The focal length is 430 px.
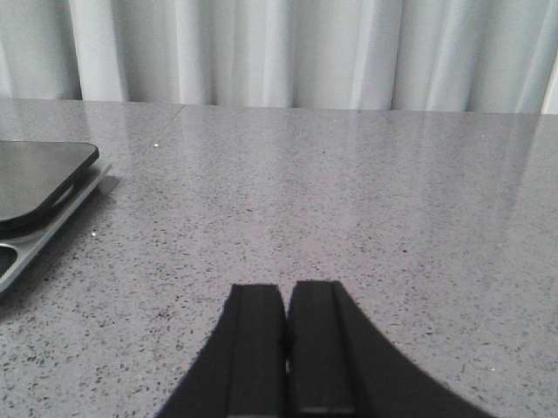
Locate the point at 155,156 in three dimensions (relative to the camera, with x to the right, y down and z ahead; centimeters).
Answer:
(-13.1, -4.6, 46.9)

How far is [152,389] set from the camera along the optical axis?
0.653 feet

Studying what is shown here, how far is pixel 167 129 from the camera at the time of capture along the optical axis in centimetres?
55.8

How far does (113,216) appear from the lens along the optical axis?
344 millimetres

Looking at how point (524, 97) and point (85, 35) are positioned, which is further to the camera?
point (524, 97)

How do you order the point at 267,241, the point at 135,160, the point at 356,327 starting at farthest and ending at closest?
the point at 135,160 → the point at 267,241 → the point at 356,327

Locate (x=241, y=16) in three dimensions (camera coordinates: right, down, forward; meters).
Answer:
(-0.053, -0.274, 0.649)

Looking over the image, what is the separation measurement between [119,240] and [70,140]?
0.831 feet

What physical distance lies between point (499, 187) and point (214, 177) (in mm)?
277

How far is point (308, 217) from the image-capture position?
353mm

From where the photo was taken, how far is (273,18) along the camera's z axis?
63.3 cm

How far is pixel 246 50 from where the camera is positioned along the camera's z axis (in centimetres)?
67.0

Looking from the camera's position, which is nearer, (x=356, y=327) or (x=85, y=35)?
(x=356, y=327)

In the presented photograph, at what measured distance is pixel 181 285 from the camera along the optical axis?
268 millimetres

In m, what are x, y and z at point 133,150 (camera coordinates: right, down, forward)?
(-0.160, -0.055, 0.483)

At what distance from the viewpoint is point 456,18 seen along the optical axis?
0.637 metres

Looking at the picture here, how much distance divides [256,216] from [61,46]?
51.2 centimetres

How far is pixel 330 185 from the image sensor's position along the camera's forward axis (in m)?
0.412

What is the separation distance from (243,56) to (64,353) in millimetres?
551

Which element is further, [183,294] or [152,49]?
[152,49]

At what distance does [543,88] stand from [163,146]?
59.1cm

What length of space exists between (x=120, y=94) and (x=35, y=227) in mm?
450

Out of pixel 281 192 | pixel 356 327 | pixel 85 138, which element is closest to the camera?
pixel 356 327
